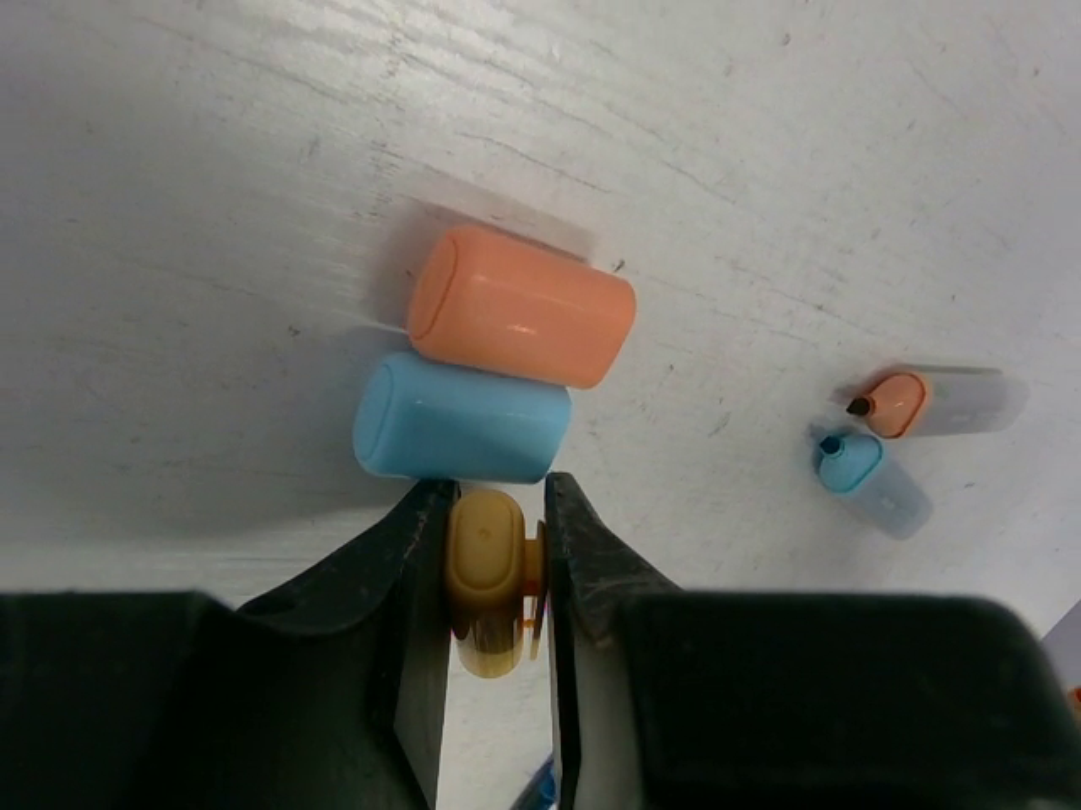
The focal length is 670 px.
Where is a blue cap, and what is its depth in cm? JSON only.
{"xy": [433, 421], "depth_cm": 11.7}
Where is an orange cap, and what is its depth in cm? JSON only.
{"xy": [500, 304], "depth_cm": 11.1}
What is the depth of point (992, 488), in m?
0.326
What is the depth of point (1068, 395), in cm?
30.5
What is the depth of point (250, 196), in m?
0.101
